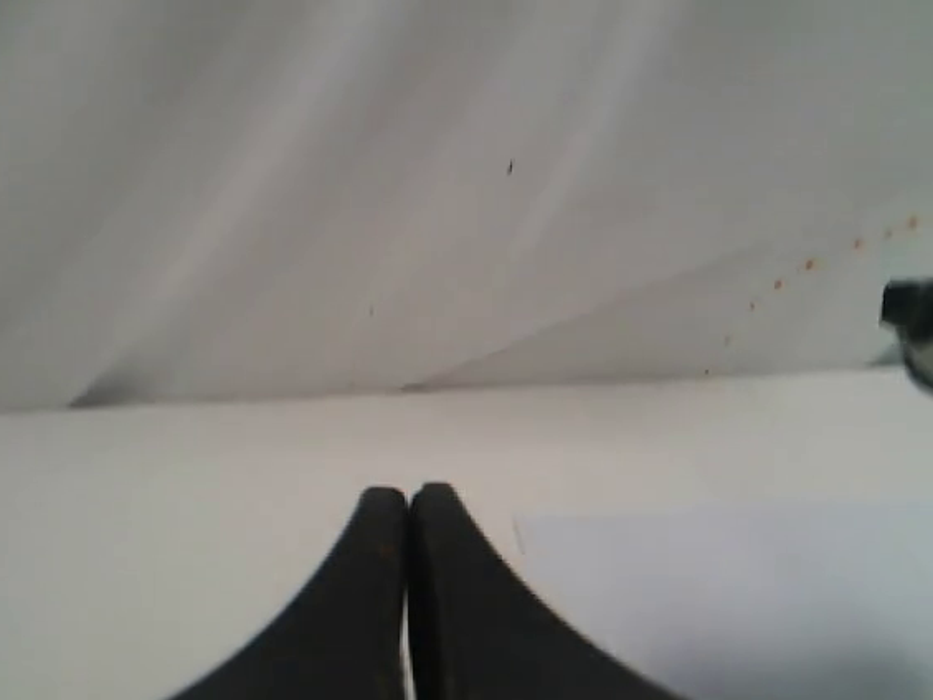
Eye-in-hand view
Input: In this image, how far are the gripper's fingertips from the paper at 719,613 (meters)? Reply in plain English.
Output: That's about 0.399 m.
